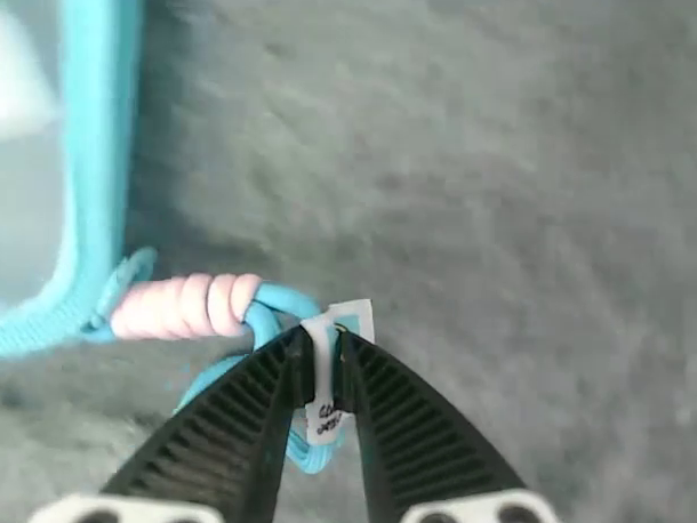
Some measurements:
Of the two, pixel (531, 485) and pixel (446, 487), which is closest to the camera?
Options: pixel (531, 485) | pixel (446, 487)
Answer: pixel (446, 487)
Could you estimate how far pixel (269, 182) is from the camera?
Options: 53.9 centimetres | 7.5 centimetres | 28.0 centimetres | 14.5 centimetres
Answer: 14.5 centimetres
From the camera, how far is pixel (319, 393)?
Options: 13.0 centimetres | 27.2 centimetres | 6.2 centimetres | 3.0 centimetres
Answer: 13.0 centimetres
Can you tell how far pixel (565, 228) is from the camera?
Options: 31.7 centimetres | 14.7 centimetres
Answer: 14.7 centimetres
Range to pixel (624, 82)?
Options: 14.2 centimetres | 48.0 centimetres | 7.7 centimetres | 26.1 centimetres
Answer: 14.2 centimetres
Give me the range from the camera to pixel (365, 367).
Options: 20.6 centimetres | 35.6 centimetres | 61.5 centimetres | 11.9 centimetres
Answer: 11.9 centimetres
